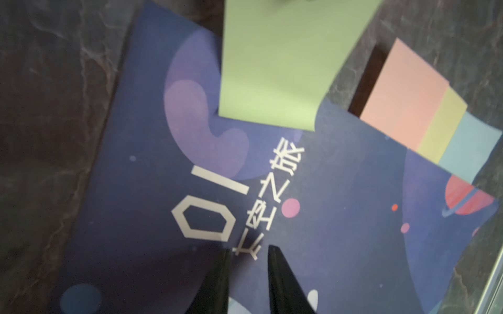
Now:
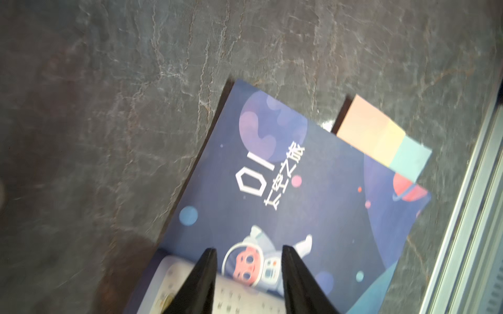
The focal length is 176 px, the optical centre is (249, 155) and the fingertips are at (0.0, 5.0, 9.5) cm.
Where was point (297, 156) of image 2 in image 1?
[291, 164]
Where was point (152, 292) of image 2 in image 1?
out of view
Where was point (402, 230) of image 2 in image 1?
[450, 258]
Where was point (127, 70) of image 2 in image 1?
out of view
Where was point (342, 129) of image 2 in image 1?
[369, 106]
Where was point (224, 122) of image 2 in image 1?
[130, 107]
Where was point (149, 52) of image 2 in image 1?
out of view
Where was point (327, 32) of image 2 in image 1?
out of view
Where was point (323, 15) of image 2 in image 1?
out of view
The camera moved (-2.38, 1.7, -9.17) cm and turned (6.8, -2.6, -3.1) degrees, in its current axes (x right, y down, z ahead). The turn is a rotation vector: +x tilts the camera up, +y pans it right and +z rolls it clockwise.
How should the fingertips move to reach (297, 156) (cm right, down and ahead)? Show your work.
Match in image 1: (291, 164)
Lens distortion: small
Without the rotation = (291, 164) rotated by (-6.8, 2.6, 3.1) degrees = (299, 188)
Parallax in y = 188 − 156 = 32 px
Pixels from centre = 188 − 155 = 33 px
Depth = (focal length × move down − pixels from centre × move ahead) / parallax = (176 × 1.7 − 33 × (-9.17)) / 32 = (299.2 − (-302.61)) / 32 = 601.81 / 32 = 18.8 cm
Right of the camera = (x − centre x) × depth / focal length = (297 − 249) × 18.8 / 176 = 5.1 cm
Down from the camera = (y − centre y) × depth / focal length = (156 − 155) × 18.8 / 176 = 0.1 cm
Offset = (right, down, depth) − fingertips = (5.1, 0.1, 18.8) − (0.0, 5.0, 9.5) = (5.1, -4.9, 9.3) cm
Between the fingers? no
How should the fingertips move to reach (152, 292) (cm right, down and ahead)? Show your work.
Match in image 1: out of view, so can't triangulate
Estimated depth ≈ 15.1 cm
Right of the camera ≈ -8.3 cm
Down from the camera ≈ 11.0 cm
Offset = (right, down, depth) − fingertips = (-8.3, 11.0, 15.1) − (0.0, 5.0, 9.5) = (-8.3, 6.0, 5.6) cm
Between the fingers? no
